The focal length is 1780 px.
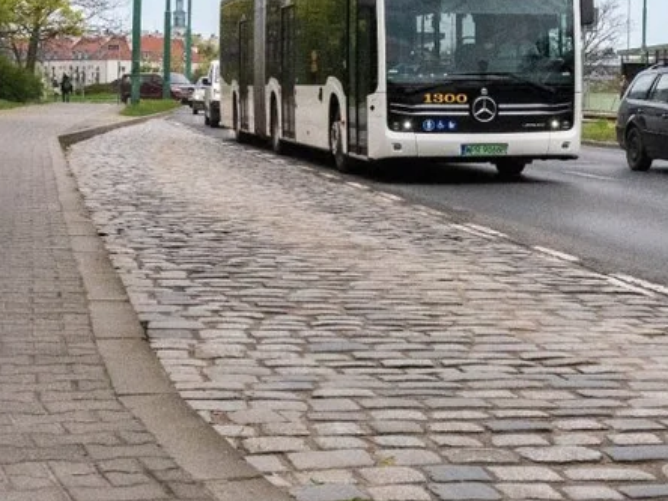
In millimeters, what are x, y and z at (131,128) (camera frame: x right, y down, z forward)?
(-4922, -2969, 43593)

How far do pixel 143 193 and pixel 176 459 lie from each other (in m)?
13.5

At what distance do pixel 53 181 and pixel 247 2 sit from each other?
550 inches

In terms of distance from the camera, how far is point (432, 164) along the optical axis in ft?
88.8

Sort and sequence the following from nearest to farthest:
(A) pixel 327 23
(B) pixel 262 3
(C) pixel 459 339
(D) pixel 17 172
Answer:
(C) pixel 459 339
(D) pixel 17 172
(A) pixel 327 23
(B) pixel 262 3

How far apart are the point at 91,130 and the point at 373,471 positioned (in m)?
30.8

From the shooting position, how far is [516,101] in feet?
72.9

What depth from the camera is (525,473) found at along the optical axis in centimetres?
583

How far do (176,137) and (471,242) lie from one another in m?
23.6

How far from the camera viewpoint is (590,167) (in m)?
26.6

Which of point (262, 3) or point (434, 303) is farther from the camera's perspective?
point (262, 3)

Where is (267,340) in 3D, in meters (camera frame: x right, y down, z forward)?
(-0.32, 0.44, 8.67)

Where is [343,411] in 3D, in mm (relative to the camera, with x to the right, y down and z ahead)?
(38, 621, 6886)

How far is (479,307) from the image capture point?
398 inches

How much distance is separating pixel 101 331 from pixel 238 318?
118 cm

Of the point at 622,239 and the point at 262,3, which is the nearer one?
the point at 622,239

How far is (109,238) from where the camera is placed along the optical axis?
1367 centimetres

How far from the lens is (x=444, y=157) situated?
22.1m

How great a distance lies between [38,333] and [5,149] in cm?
1782

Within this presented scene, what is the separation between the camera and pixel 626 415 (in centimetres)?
685

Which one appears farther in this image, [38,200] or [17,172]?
[17,172]

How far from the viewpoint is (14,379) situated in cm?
714

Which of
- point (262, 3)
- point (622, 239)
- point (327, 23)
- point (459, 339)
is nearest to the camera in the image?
point (459, 339)
